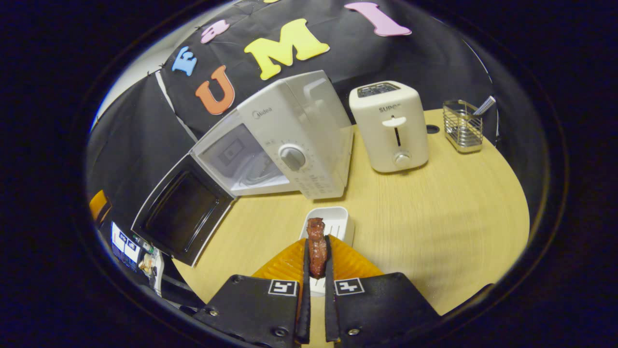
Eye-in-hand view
**Question:** Pick the nearer of the spot at pixel (269,106) and the small white dish near (330,223).
**Answer:** The spot at pixel (269,106) is closest.

**Question:** How far away does the spot at pixel (184,214) sit from the point where this was shot?
**Answer:** 357 millimeters or so.

**Question:** As seen in the photo, which lies farther from the camera: the spot at pixel (262,77) or the spot at pixel (258,109)?
**Answer:** It would be the spot at pixel (262,77).

**Question:** Say the depth of the spot at pixel (242,197).
**Answer:** About 509 millimeters.

**Question:** closest to cam between the spot at pixel (288,255) and the spot at pixel (336,196)?
**Answer:** The spot at pixel (288,255) is closest.

**Question:** What's the 3D distance the small white dish near (330,223) to the spot at pixel (336,196)?
**Answer:** That's roughly 59 millimeters.

**Question:** distance the spot at pixel (262,77) and the spot at pixel (242,197)
**Answer:** Around 613 millimeters, point to point.

**Question:** Estimate the distance that separates the spot at pixel (258,109) and the spot at pixel (288,255).
**Answer:** I get 189 millimeters.

